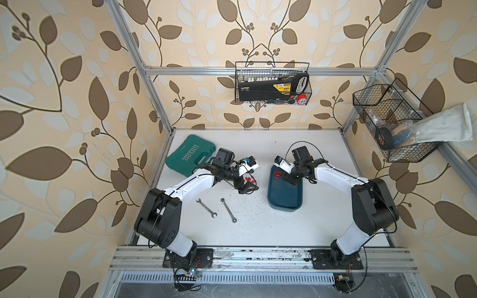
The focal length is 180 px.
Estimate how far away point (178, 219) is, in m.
0.470
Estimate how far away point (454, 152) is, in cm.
58.7
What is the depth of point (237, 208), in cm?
89.3
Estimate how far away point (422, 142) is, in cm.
60.4
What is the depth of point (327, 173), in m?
0.611
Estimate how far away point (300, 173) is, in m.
0.781
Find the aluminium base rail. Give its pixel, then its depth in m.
(225, 261), 0.755 m
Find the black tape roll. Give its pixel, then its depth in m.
(384, 138), 0.679 m
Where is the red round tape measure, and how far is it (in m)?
(301, 98), 0.877 m
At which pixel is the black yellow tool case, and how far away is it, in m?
(283, 88), 0.849 m
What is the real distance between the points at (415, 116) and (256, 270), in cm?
86.6
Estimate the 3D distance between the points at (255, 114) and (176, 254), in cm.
85.2
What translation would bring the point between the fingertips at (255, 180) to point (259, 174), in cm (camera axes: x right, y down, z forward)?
3.2, 0.0, 19.1
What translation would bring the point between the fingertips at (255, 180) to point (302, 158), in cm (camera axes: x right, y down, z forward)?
19.1, -10.3, -8.0
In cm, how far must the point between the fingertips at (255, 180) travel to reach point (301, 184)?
25.1
